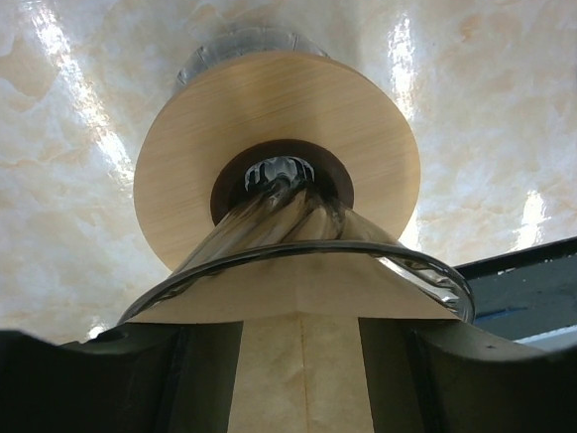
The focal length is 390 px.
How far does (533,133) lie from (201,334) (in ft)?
0.971

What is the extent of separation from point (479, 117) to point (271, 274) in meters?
0.242

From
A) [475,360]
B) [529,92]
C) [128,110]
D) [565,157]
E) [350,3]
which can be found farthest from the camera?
[565,157]

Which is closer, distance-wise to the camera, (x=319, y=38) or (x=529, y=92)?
(x=319, y=38)

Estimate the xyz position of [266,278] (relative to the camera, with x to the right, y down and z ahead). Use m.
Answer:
(-0.005, 0.015, 0.092)

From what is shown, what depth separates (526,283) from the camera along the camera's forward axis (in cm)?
37.9

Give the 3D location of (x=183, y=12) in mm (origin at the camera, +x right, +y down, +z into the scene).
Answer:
(-57, -112, 212)

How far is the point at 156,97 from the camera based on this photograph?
23.7cm

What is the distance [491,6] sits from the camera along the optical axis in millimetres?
229

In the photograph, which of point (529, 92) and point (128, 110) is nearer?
point (128, 110)

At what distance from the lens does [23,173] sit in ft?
0.835

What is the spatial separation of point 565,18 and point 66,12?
11.59 inches

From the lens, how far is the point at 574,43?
0.811 ft

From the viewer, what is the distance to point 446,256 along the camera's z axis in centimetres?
34.8

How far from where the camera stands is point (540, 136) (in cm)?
28.6

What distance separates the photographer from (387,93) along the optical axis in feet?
0.830

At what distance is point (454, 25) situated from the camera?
0.762ft

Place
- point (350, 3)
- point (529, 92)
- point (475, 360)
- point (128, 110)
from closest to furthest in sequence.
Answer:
point (475, 360), point (350, 3), point (128, 110), point (529, 92)

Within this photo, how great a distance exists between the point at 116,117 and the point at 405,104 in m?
0.187

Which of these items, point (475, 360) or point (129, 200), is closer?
point (475, 360)

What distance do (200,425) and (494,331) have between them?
0.411 meters

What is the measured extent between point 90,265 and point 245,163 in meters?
0.215

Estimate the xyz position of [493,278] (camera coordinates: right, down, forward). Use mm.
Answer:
(199, 60, 369)
